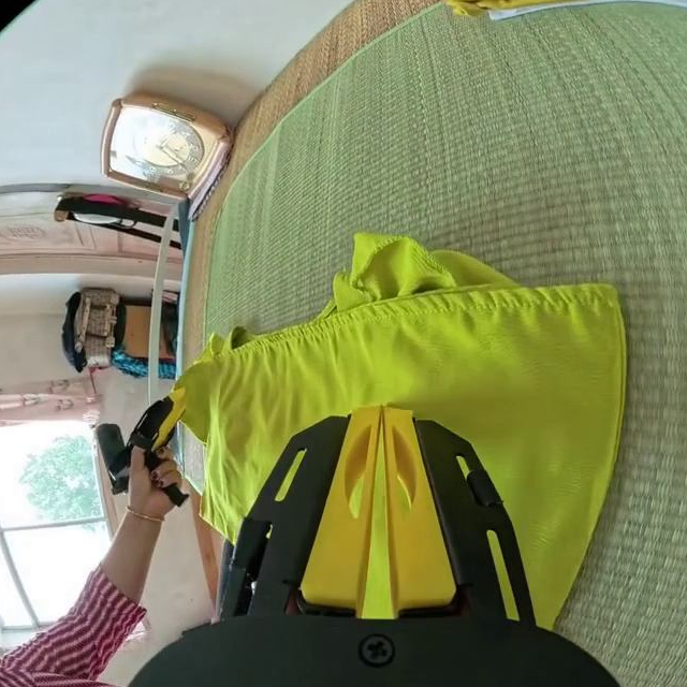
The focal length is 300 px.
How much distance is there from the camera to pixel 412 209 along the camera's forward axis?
22.4 cm

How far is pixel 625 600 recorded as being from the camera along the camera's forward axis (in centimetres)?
6.8

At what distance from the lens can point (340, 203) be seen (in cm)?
29.8

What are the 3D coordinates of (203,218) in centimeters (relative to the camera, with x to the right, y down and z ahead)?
(-40.4, -37.5, 81.3)

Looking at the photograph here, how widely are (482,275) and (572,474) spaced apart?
0.116 meters

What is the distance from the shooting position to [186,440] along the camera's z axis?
0.758m

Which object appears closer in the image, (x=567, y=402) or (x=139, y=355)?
(x=567, y=402)

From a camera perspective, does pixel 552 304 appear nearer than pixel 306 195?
Yes

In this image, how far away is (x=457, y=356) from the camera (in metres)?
0.154

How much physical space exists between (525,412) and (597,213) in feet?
0.385

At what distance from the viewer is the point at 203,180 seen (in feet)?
2.573

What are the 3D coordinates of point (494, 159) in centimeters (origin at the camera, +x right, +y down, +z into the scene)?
(9.5, -13.0, 17.3)

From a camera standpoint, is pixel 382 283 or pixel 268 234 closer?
pixel 382 283

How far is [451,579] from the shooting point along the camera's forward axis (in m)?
0.050

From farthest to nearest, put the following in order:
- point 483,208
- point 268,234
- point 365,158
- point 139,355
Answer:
point 139,355 → point 268,234 → point 365,158 → point 483,208

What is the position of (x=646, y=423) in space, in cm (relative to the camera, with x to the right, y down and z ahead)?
(13.9, 2.7, 9.0)

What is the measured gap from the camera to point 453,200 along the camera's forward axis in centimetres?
19.6

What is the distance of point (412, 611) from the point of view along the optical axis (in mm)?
45

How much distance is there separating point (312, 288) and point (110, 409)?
9.007 ft

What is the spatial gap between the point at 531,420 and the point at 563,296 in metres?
0.062

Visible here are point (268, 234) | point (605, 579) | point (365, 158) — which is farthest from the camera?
point (268, 234)

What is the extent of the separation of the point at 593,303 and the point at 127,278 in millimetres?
2167

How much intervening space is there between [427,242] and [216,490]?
48.7 cm
